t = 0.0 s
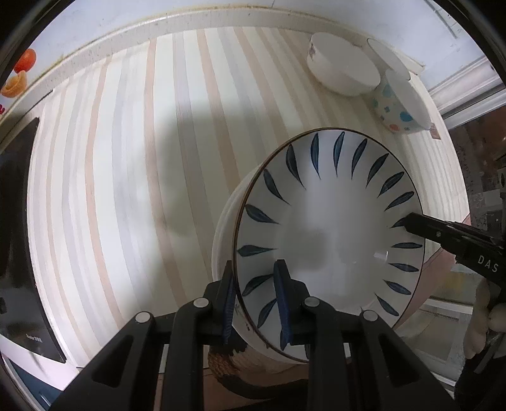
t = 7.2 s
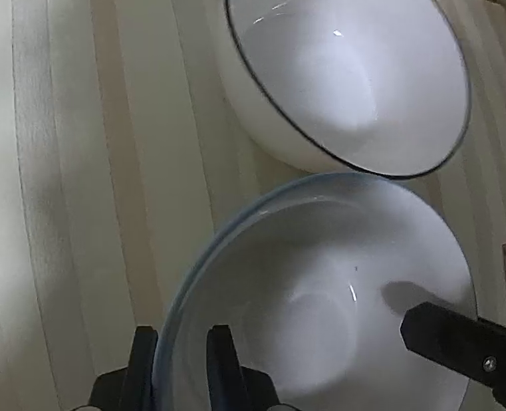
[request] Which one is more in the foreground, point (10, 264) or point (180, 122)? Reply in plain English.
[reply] I'd say point (10, 264).
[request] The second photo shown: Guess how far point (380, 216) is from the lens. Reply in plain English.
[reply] Estimated at 0.150 m.
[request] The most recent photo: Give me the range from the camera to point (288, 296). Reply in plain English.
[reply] Roughly 0.157 m from the viewpoint.
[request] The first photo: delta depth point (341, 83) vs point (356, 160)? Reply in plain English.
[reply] Around 0.078 m deeper.
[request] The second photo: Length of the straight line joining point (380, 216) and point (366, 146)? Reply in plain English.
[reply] The distance is about 0.096 m.
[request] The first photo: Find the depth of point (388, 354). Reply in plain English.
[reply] 0.046 m from the camera.
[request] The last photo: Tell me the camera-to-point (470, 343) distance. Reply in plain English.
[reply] Maybe 0.126 m.
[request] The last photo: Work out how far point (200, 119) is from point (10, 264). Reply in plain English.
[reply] I get 0.126 m.
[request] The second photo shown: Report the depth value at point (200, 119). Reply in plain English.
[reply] Its depth is about 0.217 m.
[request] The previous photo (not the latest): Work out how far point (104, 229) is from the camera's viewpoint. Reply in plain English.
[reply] Close to 0.172 m.
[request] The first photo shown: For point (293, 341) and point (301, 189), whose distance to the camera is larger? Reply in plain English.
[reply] Point (301, 189) is deeper.
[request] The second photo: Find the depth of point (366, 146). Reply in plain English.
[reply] Its depth is about 0.236 m.
